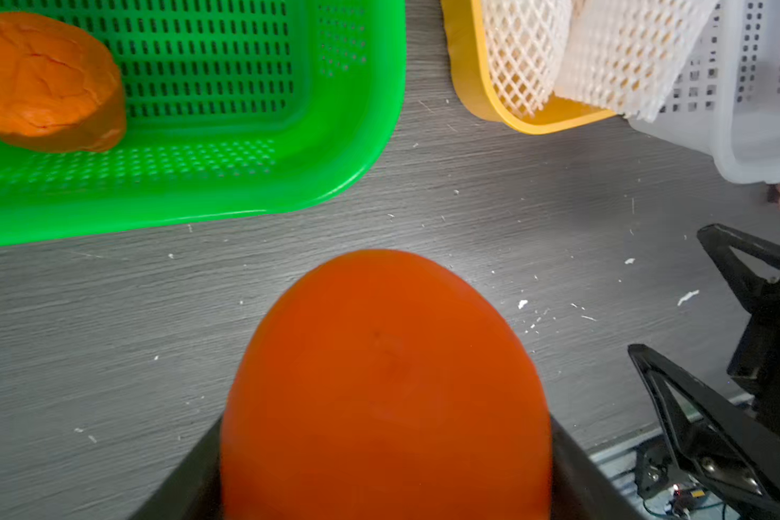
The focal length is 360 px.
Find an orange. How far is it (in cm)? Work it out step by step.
Pixel: (34, 77)
Opposite edges: (23, 147), (55, 20)
Size in pixels = √((55 − 23)² + (147 − 20)²) = 131 px
Physical size ≈ 5.9 cm
Distance from the camera = focal length × physical size / size in pixels = 360 × 5.9 / 131 = 16.2 cm
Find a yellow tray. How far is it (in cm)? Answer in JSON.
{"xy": [565, 114], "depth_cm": 24.8}
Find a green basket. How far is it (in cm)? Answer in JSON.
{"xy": [242, 10], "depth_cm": 23.3}
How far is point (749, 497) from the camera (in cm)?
17.5
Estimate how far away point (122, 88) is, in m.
0.203
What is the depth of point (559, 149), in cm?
32.7
